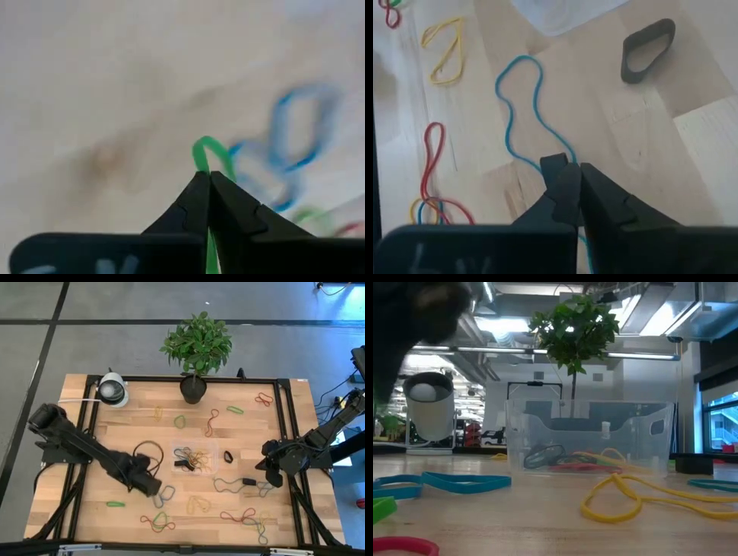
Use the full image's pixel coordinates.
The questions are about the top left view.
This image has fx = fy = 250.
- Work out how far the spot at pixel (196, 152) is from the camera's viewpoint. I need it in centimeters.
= 18.1
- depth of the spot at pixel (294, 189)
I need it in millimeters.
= 204
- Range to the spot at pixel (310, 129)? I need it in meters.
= 0.192
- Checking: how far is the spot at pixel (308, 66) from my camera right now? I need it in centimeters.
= 17.9
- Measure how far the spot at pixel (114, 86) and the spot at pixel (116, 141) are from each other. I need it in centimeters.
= 3.7
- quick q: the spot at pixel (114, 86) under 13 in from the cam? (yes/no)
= Yes
